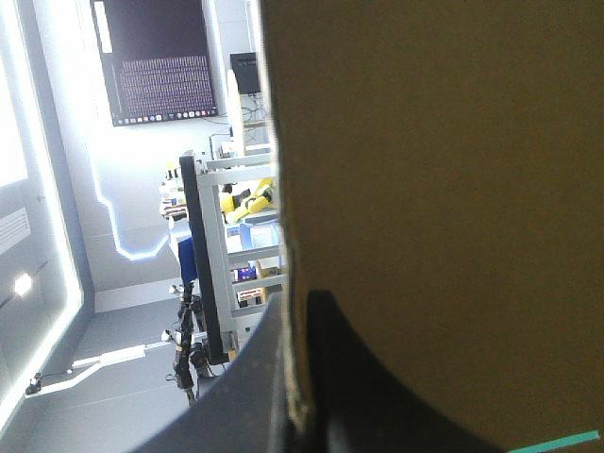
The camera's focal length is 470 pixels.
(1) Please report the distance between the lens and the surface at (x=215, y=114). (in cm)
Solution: 448.2 cm
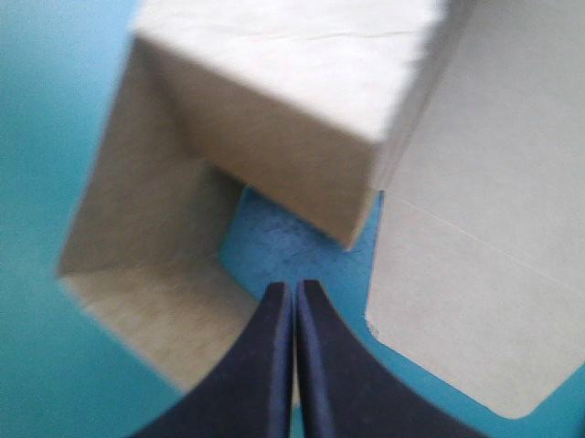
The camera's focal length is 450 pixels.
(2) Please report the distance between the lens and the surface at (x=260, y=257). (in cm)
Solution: 33.8 cm
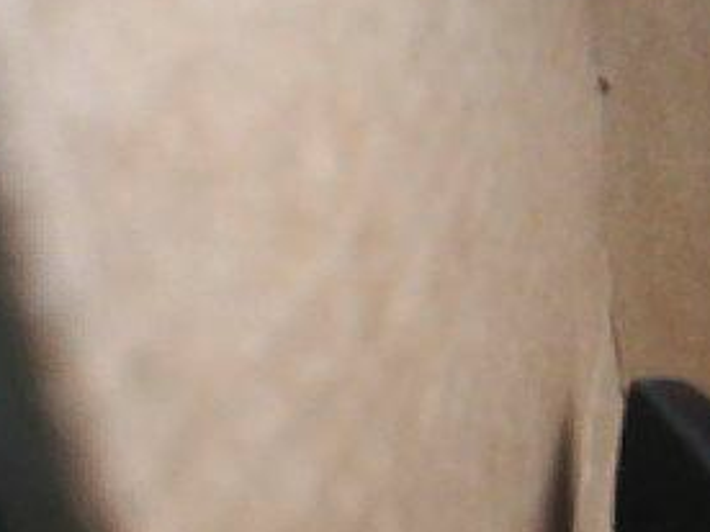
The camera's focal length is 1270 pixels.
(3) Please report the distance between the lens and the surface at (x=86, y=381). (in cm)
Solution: 8.1 cm
